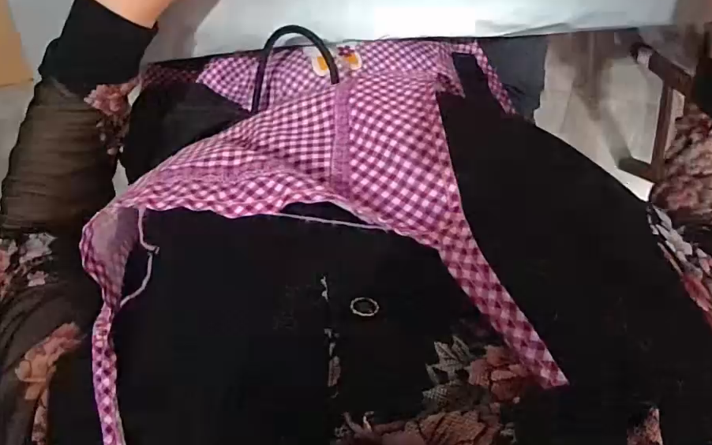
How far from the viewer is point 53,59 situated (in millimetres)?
274

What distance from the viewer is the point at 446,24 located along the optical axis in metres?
0.366

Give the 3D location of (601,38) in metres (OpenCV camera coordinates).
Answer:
(0.506, -0.353, 0.851)

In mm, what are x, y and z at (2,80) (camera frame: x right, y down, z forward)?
(-320, -110, 340)

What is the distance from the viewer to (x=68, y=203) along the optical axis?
28.6cm

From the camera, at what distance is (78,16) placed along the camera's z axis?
0.266 metres

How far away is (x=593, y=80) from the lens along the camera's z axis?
0.899m

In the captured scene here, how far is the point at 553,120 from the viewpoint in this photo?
933 millimetres

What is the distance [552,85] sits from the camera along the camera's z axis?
2.981 ft

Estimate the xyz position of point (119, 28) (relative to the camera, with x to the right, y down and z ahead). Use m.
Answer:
(-0.161, -0.123, 0.280)

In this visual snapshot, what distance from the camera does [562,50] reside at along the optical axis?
87.1 centimetres

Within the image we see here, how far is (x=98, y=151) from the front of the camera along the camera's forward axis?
29.2 cm

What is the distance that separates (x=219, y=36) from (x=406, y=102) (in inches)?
7.00
